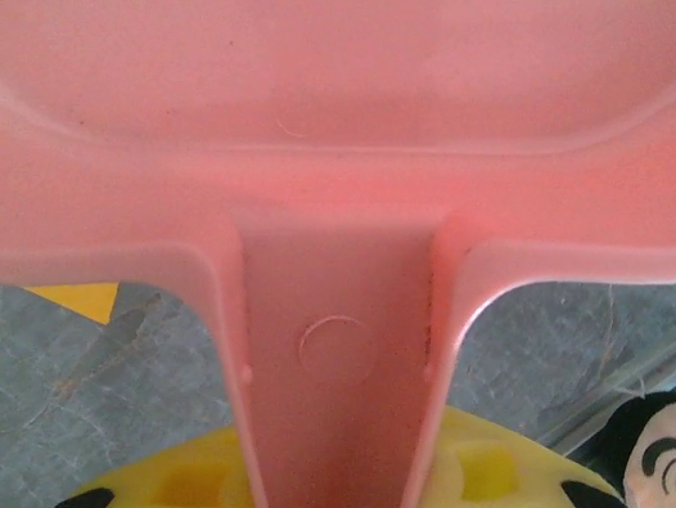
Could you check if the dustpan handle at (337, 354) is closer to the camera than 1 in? No
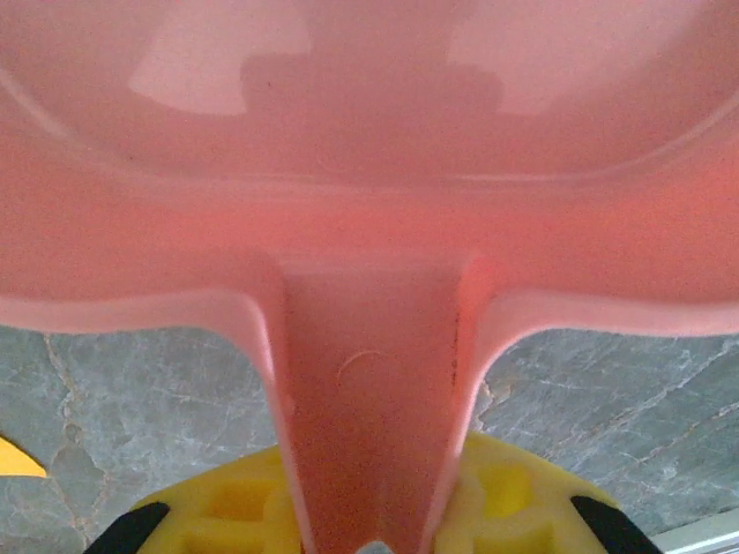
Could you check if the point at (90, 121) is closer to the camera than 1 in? No
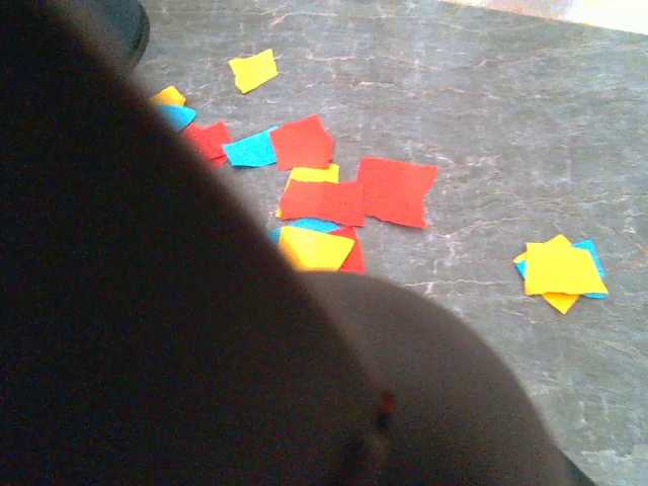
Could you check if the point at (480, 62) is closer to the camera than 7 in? No
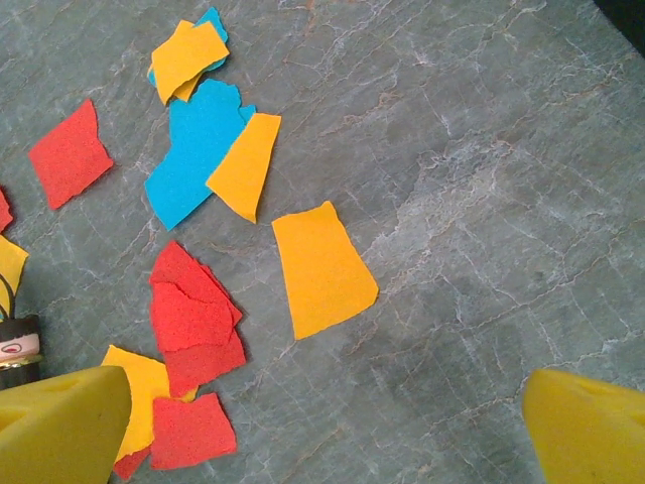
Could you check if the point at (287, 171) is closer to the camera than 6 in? No
